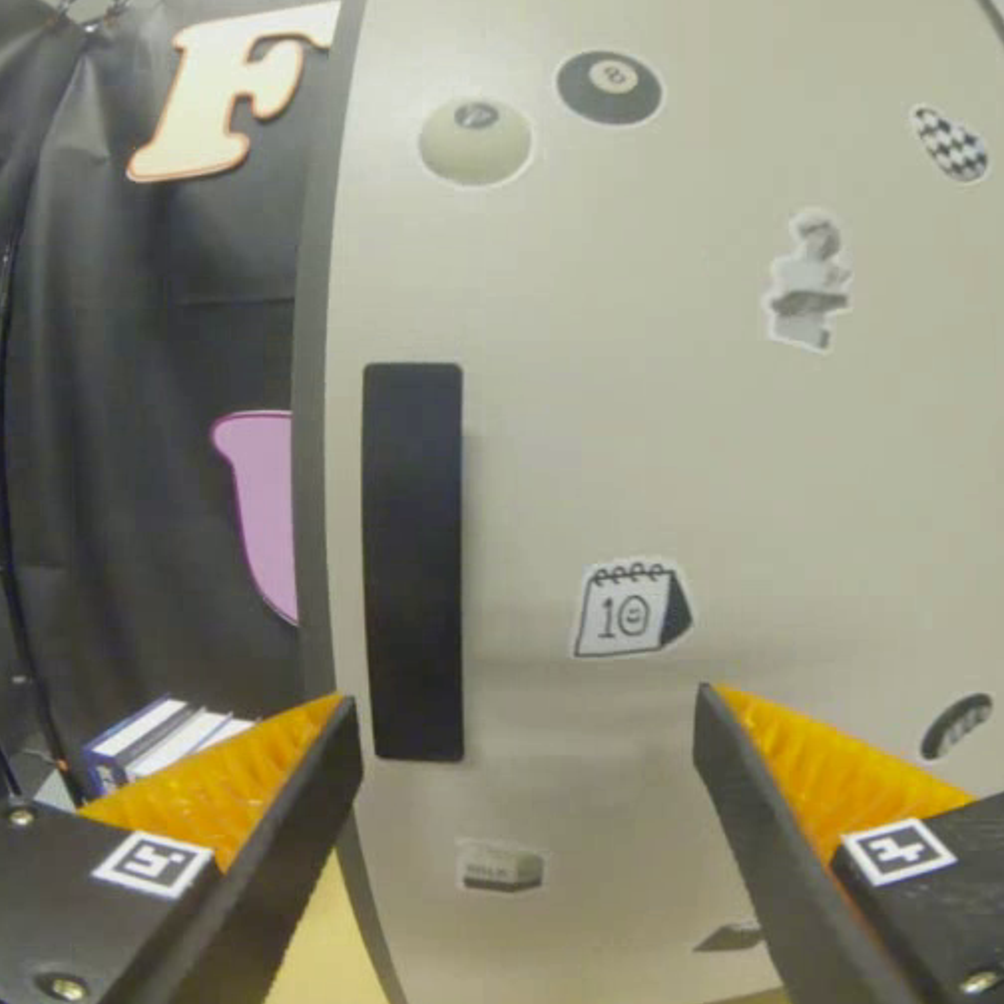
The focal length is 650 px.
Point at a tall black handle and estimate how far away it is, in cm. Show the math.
Location: (413, 560)
Endpoints: (363, 563), (463, 562)
Size in the image = √((463 - 363)² + (563 - 562)²) = 100 px
Physical size ≈ 3.1 cm
Depth = focal length × physical size / size in the image = 650 × 3.1 / 100 = 20.1 cm
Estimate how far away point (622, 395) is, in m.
0.20
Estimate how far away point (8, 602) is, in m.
0.60
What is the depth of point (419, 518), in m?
0.19
